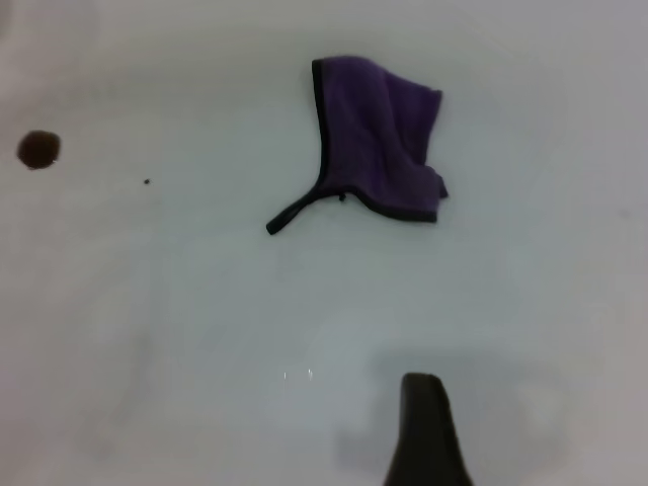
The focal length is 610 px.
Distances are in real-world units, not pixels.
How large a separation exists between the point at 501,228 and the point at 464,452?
0.550 feet

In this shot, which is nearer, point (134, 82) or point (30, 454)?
point (30, 454)

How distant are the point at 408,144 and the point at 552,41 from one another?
0.151 meters

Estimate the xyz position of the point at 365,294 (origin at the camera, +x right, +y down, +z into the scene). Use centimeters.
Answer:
(3.5, 3.5, 46.8)

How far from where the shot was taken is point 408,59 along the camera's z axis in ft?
1.668

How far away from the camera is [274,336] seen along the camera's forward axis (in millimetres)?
465

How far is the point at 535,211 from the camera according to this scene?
1.556ft

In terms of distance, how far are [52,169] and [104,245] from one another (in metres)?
0.080

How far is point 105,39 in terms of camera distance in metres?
0.527

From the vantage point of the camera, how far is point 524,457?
43.8cm

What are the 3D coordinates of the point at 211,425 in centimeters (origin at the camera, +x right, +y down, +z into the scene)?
(-7.9, 13.1, 45.5)

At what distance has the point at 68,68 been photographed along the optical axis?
523mm

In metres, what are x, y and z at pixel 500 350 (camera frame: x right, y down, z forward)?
(0.133, 0.075, 0.454)

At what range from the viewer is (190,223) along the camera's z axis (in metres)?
0.488

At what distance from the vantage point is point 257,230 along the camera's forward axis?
19.04 inches

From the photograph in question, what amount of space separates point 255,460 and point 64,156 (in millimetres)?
286

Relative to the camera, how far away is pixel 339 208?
1.586 ft

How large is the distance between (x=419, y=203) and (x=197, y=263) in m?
0.177

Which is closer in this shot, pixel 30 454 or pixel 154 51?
pixel 30 454

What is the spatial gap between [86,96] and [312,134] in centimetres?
19.2
